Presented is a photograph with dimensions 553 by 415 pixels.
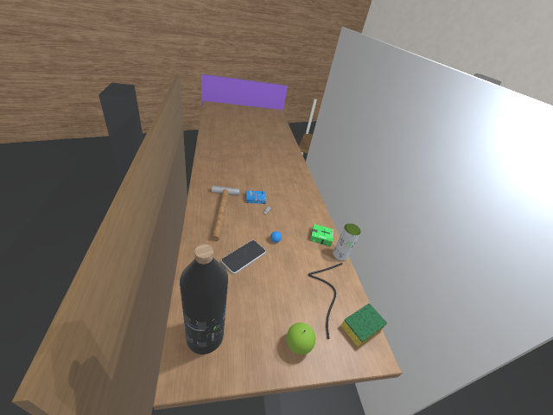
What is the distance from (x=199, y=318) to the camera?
0.50 m

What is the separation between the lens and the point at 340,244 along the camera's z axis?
0.86m

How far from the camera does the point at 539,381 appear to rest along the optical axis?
1.60 metres

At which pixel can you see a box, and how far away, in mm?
[321,235], 935 mm

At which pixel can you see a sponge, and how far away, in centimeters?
(363, 324), 68.8 centimeters

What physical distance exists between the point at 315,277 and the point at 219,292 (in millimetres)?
419

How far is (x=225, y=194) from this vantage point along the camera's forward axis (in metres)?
1.03

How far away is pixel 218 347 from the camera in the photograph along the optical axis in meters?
0.62

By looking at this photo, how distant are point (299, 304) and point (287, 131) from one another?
46.97 inches

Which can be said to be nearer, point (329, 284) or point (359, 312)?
point (359, 312)

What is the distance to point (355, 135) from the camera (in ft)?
4.87

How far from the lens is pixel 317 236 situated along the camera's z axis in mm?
928

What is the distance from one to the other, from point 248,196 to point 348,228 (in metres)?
0.42

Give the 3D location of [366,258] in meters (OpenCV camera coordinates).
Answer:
(0.464, 0.264, 1.341)

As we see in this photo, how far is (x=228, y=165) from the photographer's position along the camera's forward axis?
1241 millimetres

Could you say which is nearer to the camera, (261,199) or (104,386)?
(104,386)

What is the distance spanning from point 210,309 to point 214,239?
39.6cm

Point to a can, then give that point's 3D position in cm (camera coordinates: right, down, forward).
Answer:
[346, 241], at (22.5, 10.9, 83.3)

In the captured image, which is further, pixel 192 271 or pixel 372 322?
pixel 372 322

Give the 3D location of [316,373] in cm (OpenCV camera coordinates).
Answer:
(9.4, 38.7, 61.1)
